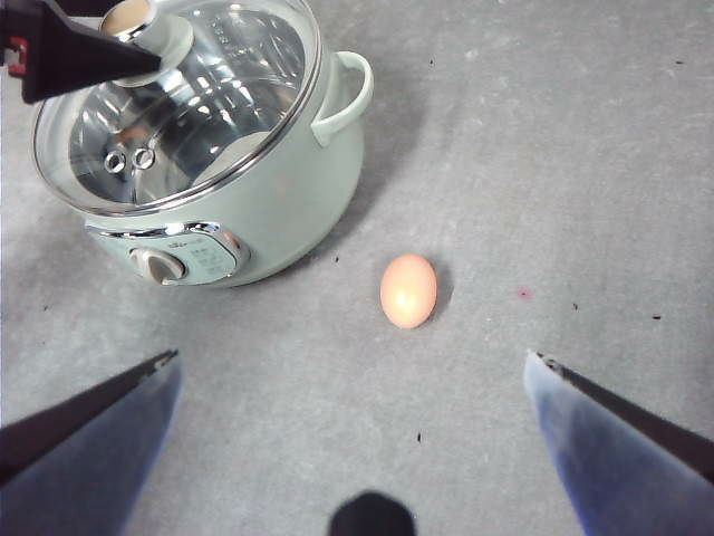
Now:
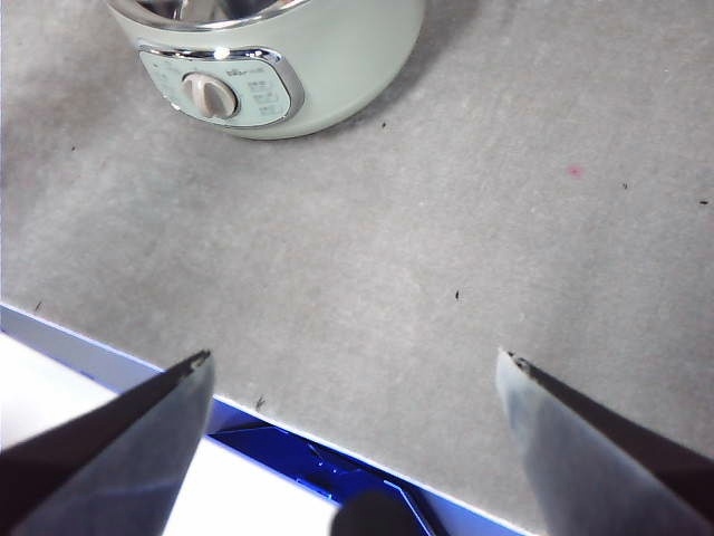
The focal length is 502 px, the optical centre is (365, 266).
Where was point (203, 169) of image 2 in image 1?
[167, 319]
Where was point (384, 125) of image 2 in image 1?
[337, 260]
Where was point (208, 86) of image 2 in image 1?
[152, 259]
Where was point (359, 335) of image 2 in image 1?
[323, 490]
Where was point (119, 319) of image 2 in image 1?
hidden
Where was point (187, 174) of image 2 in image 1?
[152, 326]
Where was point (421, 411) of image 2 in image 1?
out of view
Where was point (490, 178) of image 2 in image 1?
[442, 307]
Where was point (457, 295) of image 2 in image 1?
[419, 437]
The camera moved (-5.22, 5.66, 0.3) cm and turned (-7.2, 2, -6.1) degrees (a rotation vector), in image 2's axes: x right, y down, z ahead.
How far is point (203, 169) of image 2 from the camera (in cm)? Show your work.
Match in image 1: (167, 319)
Lens distortion: small
With the camera's turn undone = (167, 319) rotated by (7.2, -2, 6.1) degrees = (146, 234)
Parallax in y = 234 - 169 = 65 px
Pixels from centre = 234 - 266 = -32 px
Depth = (focal length × move down - pixels from centre × move ahead) / parallax = (502 × 5.66 - (-32) × 0.3) / 65 = (2841.32 - (-9.6)) / 65 = 2850.92 / 65 = 43.9 cm
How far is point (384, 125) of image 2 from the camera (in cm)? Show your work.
Match in image 1: (337, 260)
Lens distortion: small
With the camera's turn undone = (337, 260) rotated by (7.2, -2, 6.1) degrees = (323, 193)
Parallax in y = 193 - 125 = 68 px
Pixels from centre = 193 - 266 = -73 px
Depth = (focal length × move down - pixels from centre × move ahead) / parallax = (502 × 5.66 - (-73) × 0.3) / 68 = (2841.32 - (-21.9)) / 68 = 2863.22 / 68 = 42.1 cm
